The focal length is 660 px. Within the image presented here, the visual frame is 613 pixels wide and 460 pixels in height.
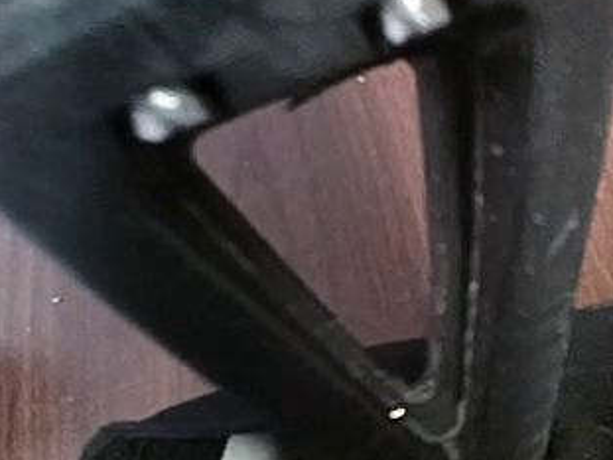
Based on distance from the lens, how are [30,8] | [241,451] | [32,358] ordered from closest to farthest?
[30,8], [241,451], [32,358]

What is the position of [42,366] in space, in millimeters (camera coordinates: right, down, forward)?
(-125, 66, 295)

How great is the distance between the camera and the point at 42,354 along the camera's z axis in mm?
296

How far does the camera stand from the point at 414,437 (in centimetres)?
7.2

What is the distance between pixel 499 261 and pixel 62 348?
0.27m

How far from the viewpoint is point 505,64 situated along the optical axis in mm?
54

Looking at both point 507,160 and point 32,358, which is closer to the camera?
point 507,160

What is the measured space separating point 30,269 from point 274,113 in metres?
0.16

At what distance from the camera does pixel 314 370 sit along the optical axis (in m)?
0.06

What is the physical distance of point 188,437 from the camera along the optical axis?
138 mm

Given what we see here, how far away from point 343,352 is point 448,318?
0.01 metres

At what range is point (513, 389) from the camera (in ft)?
0.23

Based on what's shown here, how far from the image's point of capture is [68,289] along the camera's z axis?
30.1cm

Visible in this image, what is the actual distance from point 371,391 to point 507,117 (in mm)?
31

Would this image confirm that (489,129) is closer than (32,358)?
Yes

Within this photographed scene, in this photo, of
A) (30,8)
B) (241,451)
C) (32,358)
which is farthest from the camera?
(32,358)

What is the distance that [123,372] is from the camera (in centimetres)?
26.0

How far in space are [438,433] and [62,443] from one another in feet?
0.79

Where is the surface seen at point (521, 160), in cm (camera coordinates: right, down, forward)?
(2.0, -0.6, 5.8)

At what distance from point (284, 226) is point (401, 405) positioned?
165 millimetres

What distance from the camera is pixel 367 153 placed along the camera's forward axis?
22.3 centimetres

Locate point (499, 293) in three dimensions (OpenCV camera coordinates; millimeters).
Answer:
(20, 6, 65)

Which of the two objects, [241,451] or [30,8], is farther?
[241,451]
